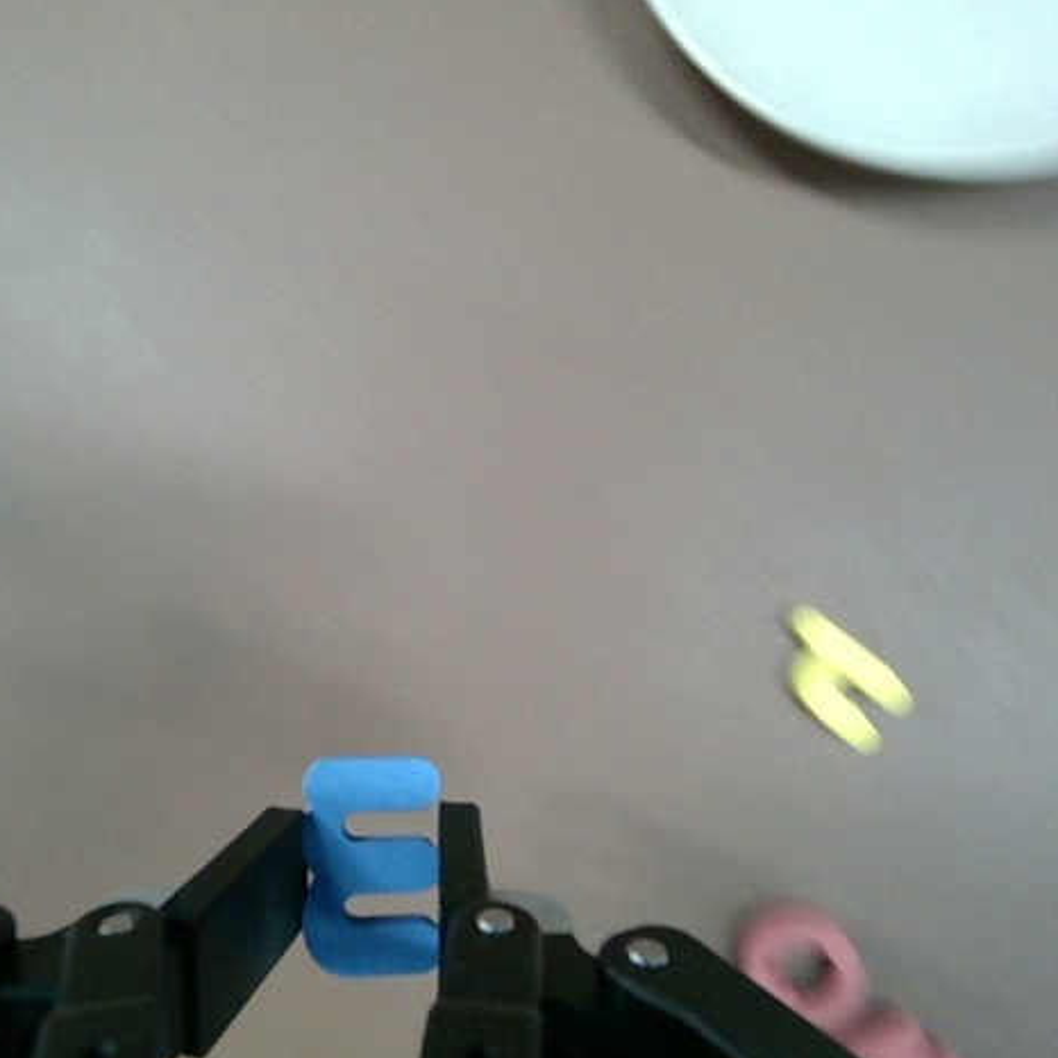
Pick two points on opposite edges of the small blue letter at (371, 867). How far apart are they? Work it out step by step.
True span: about 3.7 cm
Opposite edges: (371, 757), (371, 975)
Apparent span = 975 - 757 = 218 px
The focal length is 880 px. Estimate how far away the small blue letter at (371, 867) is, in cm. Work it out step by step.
Distance from the camera = focal length * true span / apparent span = 880 * 3.7 / 218 = 14.9 cm
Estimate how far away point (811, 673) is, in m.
0.255
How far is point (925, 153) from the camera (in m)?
0.238
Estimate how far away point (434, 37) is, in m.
0.281
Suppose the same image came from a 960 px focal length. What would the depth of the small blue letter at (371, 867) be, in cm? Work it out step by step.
Distance from the camera = focal length * true span / apparent span = 960 * 3.7 / 218 = 16.3 cm
